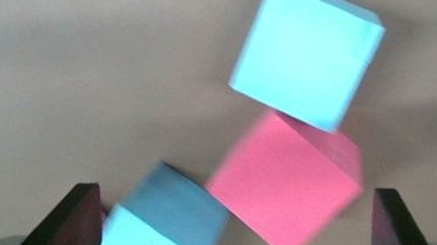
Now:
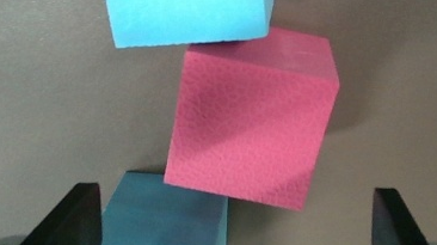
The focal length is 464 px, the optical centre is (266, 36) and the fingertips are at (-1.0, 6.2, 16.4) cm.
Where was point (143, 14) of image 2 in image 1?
[262, 77]
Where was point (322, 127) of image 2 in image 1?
[330, 208]
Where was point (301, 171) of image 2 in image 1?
[302, 230]
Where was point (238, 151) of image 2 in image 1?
[270, 195]
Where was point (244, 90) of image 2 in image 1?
[294, 156]
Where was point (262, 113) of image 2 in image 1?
[297, 176]
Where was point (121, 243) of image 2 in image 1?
[148, 215]
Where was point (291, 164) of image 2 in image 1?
[299, 223]
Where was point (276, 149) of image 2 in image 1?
[293, 206]
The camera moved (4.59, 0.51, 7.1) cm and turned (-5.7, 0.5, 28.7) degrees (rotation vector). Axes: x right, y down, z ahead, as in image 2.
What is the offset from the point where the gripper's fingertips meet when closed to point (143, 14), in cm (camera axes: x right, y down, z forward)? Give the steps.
Same point in image 1: (262, 77)
Lens distortion: small
Without the rotation = (262, 77) rotated by (5.7, -0.5, -28.7) degrees = (267, 31)
Parallax in x = 267 - 143 = 124 px
Pixels from centre = 267 - 266 = 1 px
Depth = (focal length * move right - pixels from centre * move ahead) / parallax = (464 * 4.59 - 1 * 7.1) / 124 = (2129.76 - 7.1) / 124 = 2122.66 / 124 = 17.1 cm
Right of the camera = (x - centre x) * depth / focal length = (143 - 266) * 17.1 / 464 = -4.5 cm
Down from the camera = (y - centre y) * depth / focal length = (14 - 36) * 17.1 / 464 = -0.8 cm
From the fingertips = (right, down, depth) - fingertips = (-4.5, -0.8, 17.1) - (-1.0, 6.2, 16.4) = (-3.5, -7.0, 0.7) cm
Would closing now pinch that exact spot? no
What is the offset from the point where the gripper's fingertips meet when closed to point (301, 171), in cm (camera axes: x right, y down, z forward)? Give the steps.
Same point in image 1: (302, 230)
Lens distortion: small
Without the rotation = (302, 230) rotated by (5.7, -0.5, -28.7) degrees = (372, 141)
Parallax in x = 372 - 301 = 71 px
Pixels from centre = 372 - 266 = 106 px
Depth = (focal length * move right - pixels from centre * move ahead) / parallax = (464 * 4.59 - 106 * 7.1) / 71 = (2129.76 - 752.6) / 71 = 1377.16 / 71 = 19.4 cm
Right of the camera = (x - centre x) * depth / focal length = (301 - 266) * 19.4 / 464 = 1.5 cm
Down from the camera = (y - centre y) * depth / focal length = (171 - 36) * 19.4 / 464 = 5.6 cm
From the fingertips = (right, down, depth) - fingertips = (1.5, 5.6, 19.4) - (-1.0, 6.2, 16.4) = (2.5, -0.6, 3.0) cm
Would closing now pinch that exact spot? no
